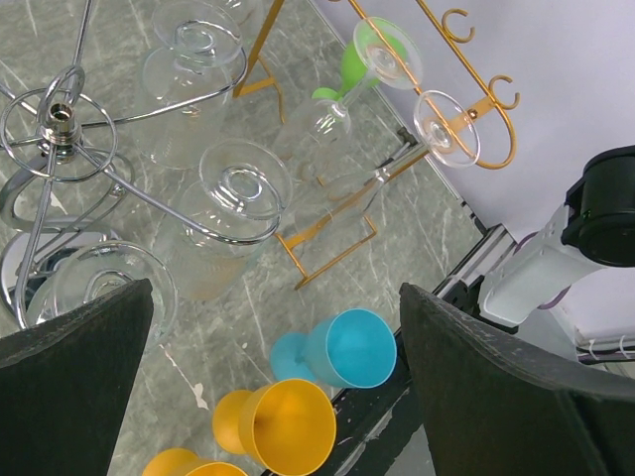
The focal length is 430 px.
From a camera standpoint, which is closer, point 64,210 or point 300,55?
point 64,210

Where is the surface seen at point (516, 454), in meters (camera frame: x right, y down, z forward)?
(0.034, 0.037, 0.074)

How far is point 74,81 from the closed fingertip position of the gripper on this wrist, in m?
0.151

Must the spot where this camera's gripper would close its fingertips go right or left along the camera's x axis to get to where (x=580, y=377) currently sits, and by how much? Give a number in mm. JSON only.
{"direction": "right", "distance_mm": 60}

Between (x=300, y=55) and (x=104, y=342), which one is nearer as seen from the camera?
(x=104, y=342)

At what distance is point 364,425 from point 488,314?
227 millimetres

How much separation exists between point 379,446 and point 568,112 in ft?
1.935

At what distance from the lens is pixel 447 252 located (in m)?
0.792

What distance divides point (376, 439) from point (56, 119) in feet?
1.836

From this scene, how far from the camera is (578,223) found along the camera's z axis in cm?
40.1

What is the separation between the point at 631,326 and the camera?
2.667 ft

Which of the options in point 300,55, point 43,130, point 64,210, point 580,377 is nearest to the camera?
point 580,377

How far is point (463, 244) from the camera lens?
819 mm

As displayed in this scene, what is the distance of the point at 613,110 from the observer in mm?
660

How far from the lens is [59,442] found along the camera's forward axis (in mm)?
87

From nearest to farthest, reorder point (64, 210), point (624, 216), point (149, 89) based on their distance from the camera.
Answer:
1. point (149, 89)
2. point (624, 216)
3. point (64, 210)

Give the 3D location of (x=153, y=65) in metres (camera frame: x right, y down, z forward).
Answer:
(-0.109, -0.113, 0.276)

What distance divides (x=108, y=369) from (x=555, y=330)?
0.913 meters

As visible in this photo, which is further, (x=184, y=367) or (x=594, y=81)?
(x=594, y=81)

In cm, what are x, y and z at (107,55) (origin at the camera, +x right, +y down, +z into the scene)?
(-30.6, -26.6, 60.3)

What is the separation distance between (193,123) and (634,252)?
14.98 inches

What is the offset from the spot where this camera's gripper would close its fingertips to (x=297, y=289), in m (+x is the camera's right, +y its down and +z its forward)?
(-0.015, 0.056, 0.472)

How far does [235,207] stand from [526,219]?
758 mm

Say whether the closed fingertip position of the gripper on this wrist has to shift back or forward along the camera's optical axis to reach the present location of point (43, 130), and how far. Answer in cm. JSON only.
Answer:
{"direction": "forward", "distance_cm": 6.2}

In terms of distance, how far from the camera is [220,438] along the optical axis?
498 mm

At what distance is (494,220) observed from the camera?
2.944 ft

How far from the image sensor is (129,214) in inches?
21.32
